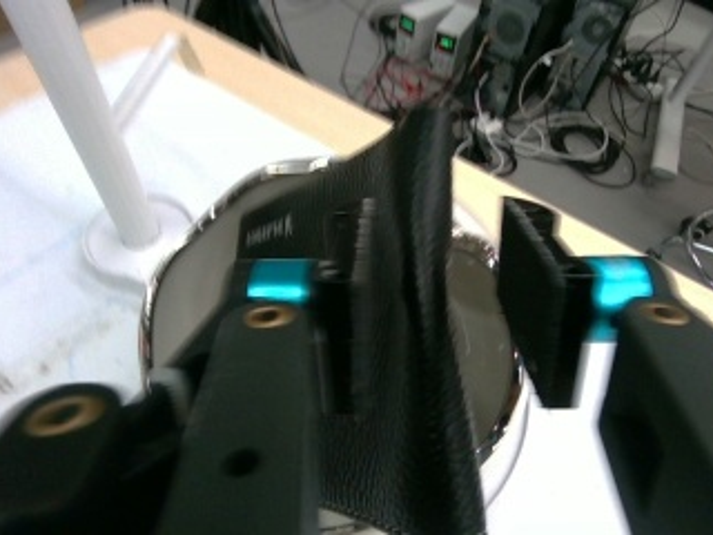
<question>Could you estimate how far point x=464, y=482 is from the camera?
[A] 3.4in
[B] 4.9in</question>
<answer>A</answer>
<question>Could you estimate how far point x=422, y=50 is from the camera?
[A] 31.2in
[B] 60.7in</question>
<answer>B</answer>
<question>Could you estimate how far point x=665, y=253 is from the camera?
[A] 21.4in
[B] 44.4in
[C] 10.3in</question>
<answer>B</answer>
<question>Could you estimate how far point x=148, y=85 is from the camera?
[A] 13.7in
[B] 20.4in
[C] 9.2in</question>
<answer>C</answer>
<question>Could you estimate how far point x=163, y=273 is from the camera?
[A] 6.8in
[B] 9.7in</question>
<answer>A</answer>
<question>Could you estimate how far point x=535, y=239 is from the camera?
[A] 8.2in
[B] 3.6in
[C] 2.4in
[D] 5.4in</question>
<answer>B</answer>
